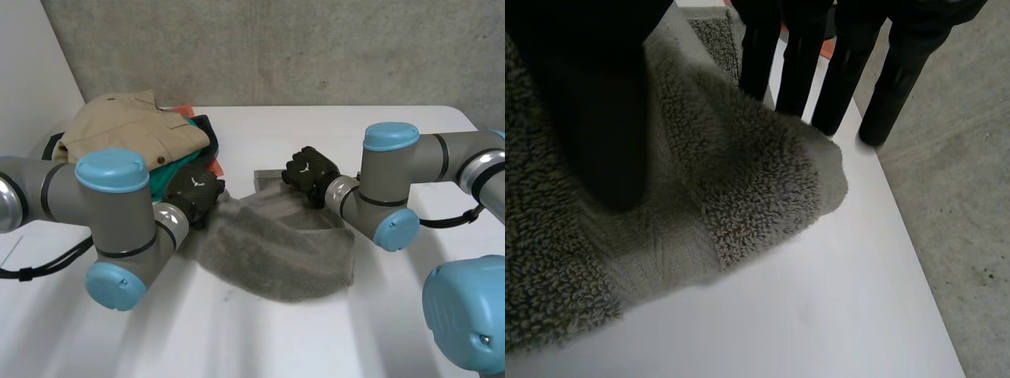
depth of the point at [943, 265]
Give it in centimetres.
=> 44.6 cm
Can you tell me which is farther away, the point at [999, 246] or the point at [931, 79]?
=> The point at [931, 79]
Quick check: how far is the point at [999, 246] from the point at [874, 233]? Give it in centimetres.
=> 20.1 cm
How far back from the lens is the point at [963, 56]? Give it in centimetres.
=> 47.1 cm
What's the distance to the point at [792, 250] from the camera position? Give it in centimetres.
=> 20.5 cm
What distance is there between the point at [943, 265] and the point at [1004, 241]? Give it in centimetres.
=> 8.0 cm
